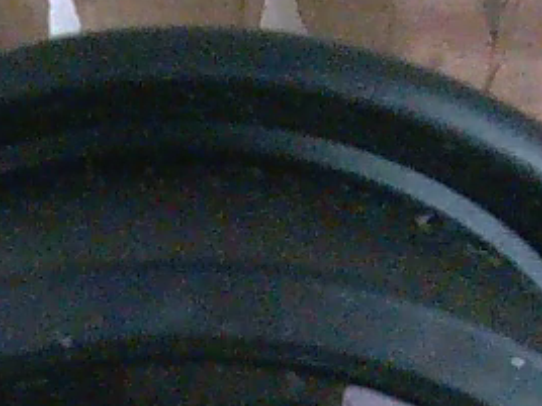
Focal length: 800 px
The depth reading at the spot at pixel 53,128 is 6.4 centimetres.
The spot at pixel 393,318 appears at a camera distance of 5.0 centimetres.
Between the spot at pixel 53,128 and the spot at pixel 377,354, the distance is 3.2 centimetres.
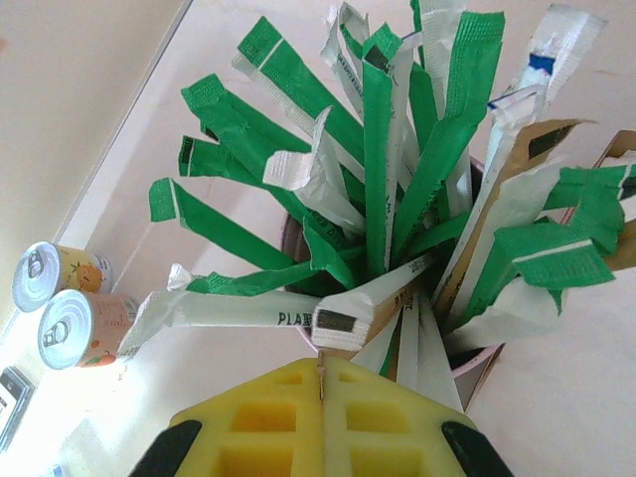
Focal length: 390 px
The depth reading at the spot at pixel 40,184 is 52.4 centimetres.
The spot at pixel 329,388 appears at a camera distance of 7.5 centimetres.
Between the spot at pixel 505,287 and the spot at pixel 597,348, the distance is 19.1 centimetres.
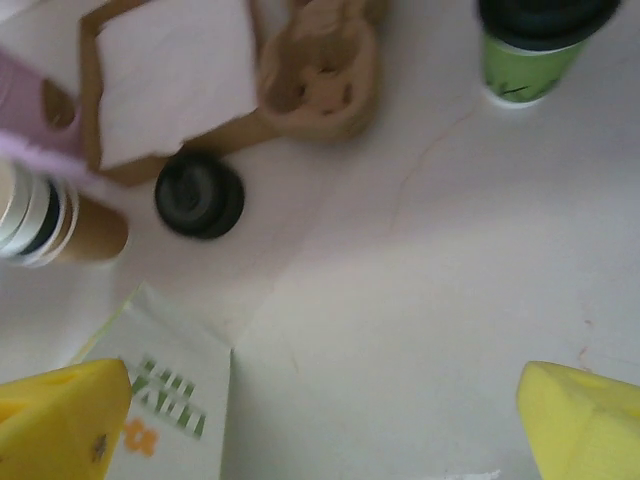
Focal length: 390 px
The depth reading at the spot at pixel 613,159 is 32.3 centimetres.
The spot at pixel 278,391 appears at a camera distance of 37.0 centimetres.
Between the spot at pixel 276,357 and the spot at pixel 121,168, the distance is 26.2 centimetres.
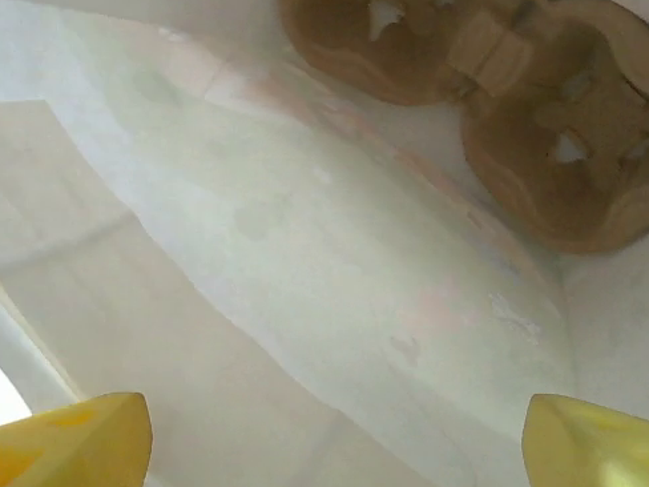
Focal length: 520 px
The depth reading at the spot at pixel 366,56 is 27.8 centimetres.
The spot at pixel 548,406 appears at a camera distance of 8.5 centimetres.
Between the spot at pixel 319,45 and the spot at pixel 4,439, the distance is 24.0 centimetres.
